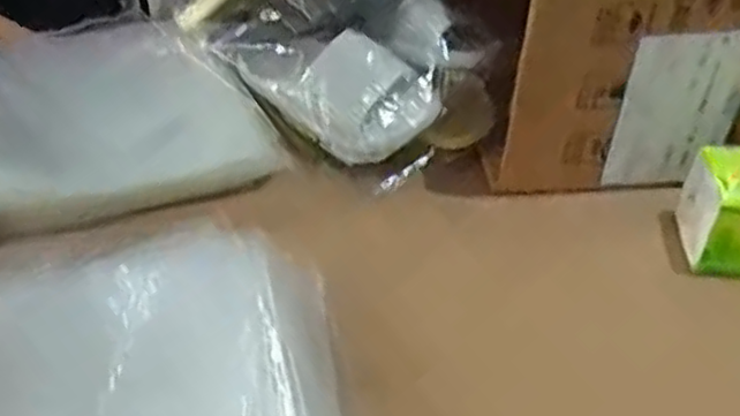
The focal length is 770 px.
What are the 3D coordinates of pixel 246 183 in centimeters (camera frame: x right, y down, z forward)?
(-13.1, -2.5, 80.5)

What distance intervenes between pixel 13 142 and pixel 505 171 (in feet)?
1.712

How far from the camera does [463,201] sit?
0.819 m

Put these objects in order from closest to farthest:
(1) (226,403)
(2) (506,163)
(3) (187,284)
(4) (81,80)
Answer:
(1) (226,403), (3) (187,284), (2) (506,163), (4) (81,80)

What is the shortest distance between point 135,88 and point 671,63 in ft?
1.824

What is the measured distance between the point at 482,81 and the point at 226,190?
0.288 m

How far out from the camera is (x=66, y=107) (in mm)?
850

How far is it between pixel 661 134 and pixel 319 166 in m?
0.322

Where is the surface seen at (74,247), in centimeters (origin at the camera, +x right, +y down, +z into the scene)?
(-29.2, 3.8, 73.1)

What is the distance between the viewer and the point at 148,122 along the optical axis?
2.863ft

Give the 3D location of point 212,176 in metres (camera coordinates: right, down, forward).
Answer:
(-0.164, -0.032, 0.793)

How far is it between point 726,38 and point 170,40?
1.935 ft

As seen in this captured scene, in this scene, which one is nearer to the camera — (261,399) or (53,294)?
(261,399)

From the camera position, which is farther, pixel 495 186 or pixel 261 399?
pixel 495 186

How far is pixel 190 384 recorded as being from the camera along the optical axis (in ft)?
1.791

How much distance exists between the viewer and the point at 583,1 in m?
0.676

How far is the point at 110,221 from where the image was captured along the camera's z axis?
30.14 inches

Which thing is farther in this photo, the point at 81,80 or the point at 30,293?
the point at 81,80

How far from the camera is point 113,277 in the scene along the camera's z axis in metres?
0.663

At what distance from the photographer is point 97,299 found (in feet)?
2.066

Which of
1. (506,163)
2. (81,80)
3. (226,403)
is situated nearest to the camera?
(226,403)

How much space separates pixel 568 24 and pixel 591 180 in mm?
172

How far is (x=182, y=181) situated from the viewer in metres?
0.794
